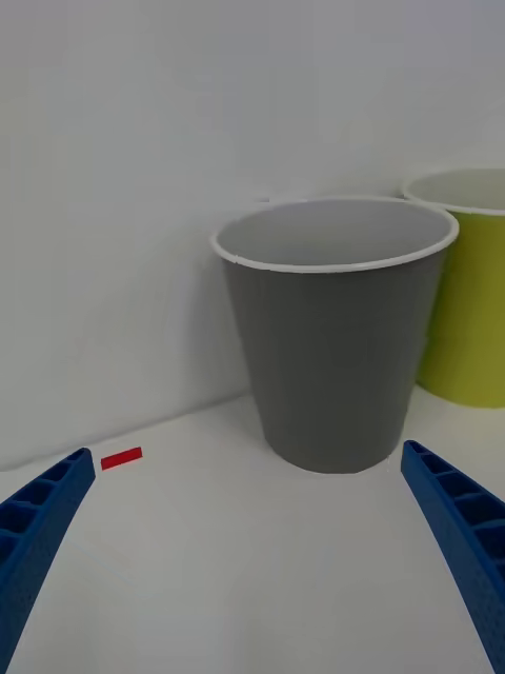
(1) how big is the gray bin lengthwise
[cm]
Solution: 27.9 cm
(2) Guess how far the gray bin is from the lens. [cm]
Solution: 31.5 cm
(3) Before the grasp: does the gray bin fit within a 30 cm grip aperture? (yes/no)
Solution: yes
